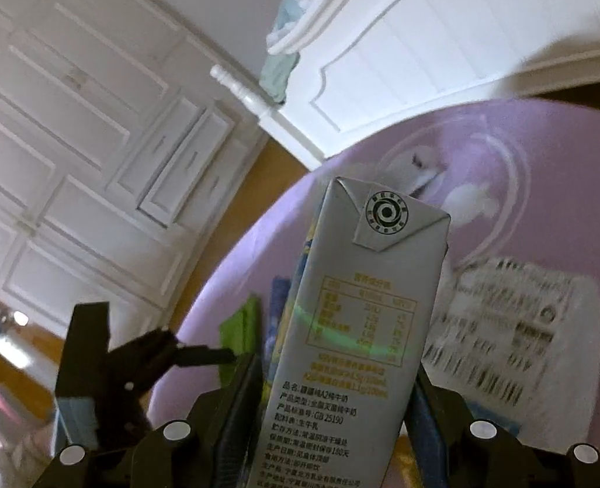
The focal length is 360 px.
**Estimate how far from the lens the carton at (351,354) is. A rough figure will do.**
About 90mm

